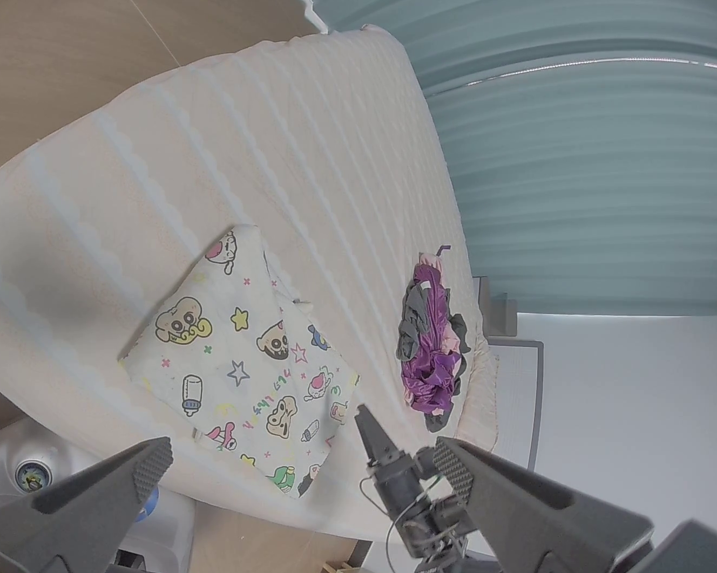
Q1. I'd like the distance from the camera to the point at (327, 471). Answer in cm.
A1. about 41.3 centimetres

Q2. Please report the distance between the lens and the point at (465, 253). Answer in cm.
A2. about 150.6 centimetres

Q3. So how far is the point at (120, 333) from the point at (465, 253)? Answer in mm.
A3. about 1553 millimetres

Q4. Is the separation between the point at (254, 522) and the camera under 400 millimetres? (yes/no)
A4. no

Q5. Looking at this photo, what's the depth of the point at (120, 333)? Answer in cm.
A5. about 17.4 centimetres

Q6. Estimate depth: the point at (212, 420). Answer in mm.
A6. about 219 millimetres

